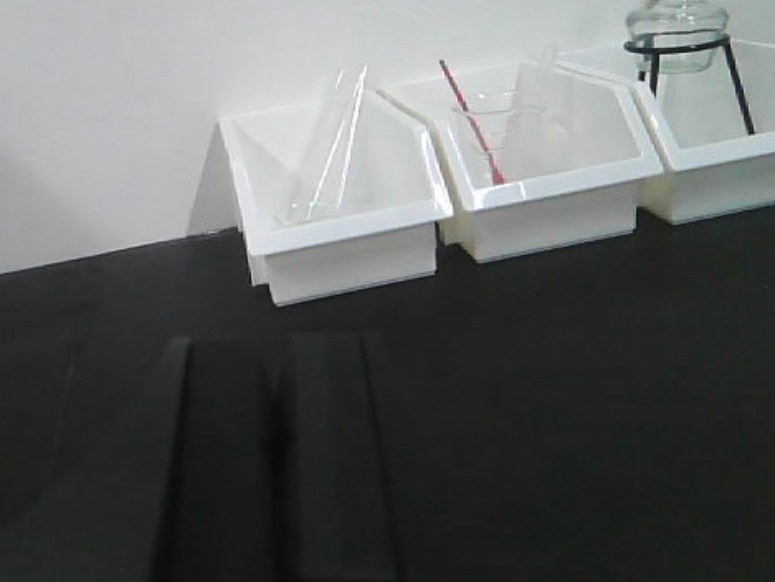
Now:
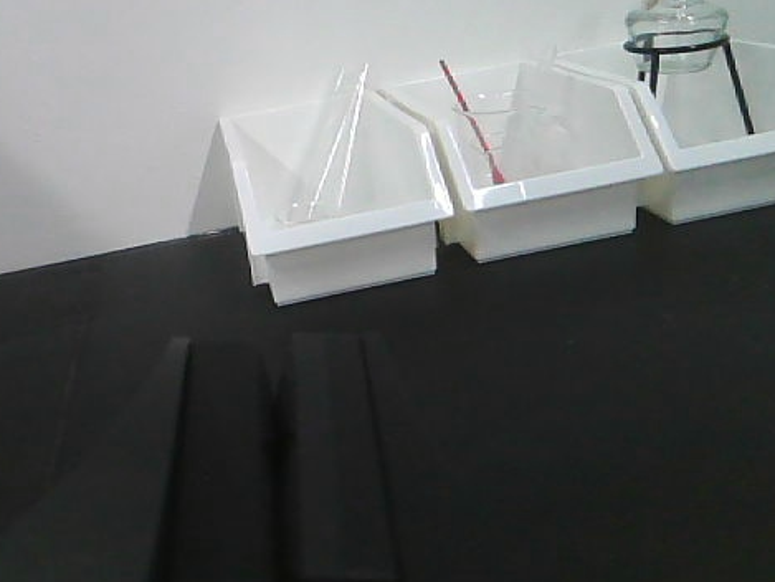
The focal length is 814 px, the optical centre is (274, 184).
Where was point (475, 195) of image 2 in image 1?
[475, 196]
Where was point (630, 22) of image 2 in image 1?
[630, 22]
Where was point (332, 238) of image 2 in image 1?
[332, 239]
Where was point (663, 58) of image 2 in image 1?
[663, 58]
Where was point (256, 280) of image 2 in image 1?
[256, 280]
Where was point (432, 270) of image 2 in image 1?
[431, 270]
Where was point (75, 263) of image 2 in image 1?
[74, 264]
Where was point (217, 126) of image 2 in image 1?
[216, 126]
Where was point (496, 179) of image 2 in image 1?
[496, 179]
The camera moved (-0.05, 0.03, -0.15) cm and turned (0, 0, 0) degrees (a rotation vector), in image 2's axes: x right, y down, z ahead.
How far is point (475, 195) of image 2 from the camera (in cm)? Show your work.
Match in image 1: (475, 196)
Lens distortion: small
Corrected for the turn = (475, 196) rotated by (0, 0, 0) degrees = (475, 196)
Shift in y = 196 - 195 = 1 px, too small to triangulate
Estimated depth ~ 59.2 cm
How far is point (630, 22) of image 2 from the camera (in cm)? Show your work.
Match in image 1: (630, 22)
Lens distortion: small
Corrected for the turn = (630, 22) rotated by (0, 0, 0) degrees = (630, 22)
Shift in x = 630 - 630 = 0 px, too small to triangulate
Estimated depth ~ 69.2 cm
